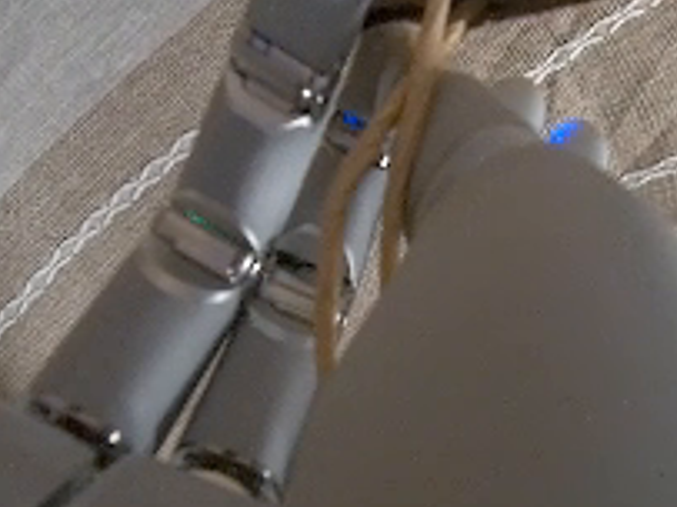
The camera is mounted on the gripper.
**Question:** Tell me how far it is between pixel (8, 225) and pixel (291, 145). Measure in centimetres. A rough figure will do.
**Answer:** 50 cm

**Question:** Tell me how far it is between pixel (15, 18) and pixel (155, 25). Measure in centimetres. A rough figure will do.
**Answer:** 8 cm

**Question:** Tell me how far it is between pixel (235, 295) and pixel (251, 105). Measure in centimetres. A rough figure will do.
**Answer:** 3 cm

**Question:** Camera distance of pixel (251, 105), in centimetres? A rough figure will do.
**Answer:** 11 cm

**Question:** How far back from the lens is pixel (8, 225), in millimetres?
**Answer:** 566 mm

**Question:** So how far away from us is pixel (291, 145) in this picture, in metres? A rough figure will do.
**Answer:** 0.12 m

